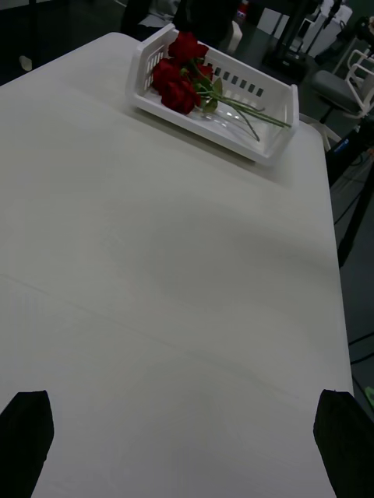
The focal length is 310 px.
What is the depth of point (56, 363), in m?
0.320
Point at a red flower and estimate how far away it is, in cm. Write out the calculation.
Location: (186, 47)
Edges: (177, 61), (195, 39)
Size in pixels = sqrt((195 - 177)^2 + (61 - 39)^2) = 28 px
Physical size: about 6.3 cm
Depth = focal length * physical size / size in pixels = 310 * 6.3 / 28 = 69.8 cm
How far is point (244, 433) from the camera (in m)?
0.338
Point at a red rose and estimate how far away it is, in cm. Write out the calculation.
Location: (183, 97)
Edges: (164, 89), (199, 103)
Size in pixels = sqrt((199 - 164)^2 + (103 - 89)^2) = 38 px
Physical size: about 8.9 cm
Depth = focal length * physical size / size in pixels = 310 * 8.9 / 38 = 72.6 cm
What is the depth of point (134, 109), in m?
0.687
